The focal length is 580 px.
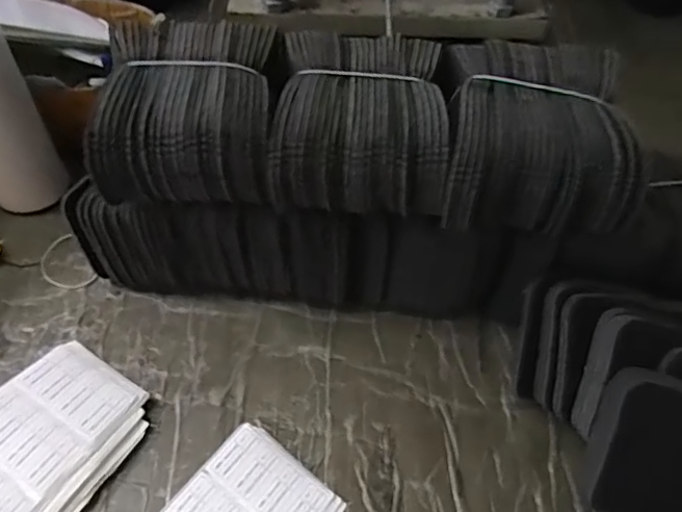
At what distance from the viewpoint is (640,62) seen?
2.300ft

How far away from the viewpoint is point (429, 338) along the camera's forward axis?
1.537 feet

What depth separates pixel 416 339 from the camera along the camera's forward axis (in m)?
0.468

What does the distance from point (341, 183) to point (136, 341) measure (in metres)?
0.215

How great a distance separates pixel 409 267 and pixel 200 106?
188 mm

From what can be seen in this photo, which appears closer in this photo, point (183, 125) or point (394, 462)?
point (183, 125)

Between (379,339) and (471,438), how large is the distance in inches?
4.01

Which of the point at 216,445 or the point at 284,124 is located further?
the point at 216,445

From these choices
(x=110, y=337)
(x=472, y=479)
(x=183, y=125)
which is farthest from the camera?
(x=110, y=337)

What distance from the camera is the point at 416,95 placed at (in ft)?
1.243

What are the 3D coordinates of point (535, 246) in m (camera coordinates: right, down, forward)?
(0.138, -0.007, 0.412)

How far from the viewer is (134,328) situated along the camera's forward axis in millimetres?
465

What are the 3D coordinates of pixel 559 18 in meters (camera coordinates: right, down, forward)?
(0.275, -0.299, 0.729)

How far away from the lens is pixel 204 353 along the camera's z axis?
45.4 centimetres

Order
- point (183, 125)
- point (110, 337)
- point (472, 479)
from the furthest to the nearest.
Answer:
point (110, 337)
point (472, 479)
point (183, 125)

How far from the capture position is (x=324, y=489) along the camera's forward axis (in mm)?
394

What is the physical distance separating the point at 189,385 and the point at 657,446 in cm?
32.2

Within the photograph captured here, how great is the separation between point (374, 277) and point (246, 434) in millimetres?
148

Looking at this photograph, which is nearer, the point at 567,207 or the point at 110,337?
the point at 567,207

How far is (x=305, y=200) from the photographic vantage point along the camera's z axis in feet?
1.273

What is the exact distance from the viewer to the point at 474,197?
360 millimetres

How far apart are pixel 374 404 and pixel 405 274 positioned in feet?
0.328

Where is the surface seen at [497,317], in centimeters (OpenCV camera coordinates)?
(12.6, 5.0, 46.9)
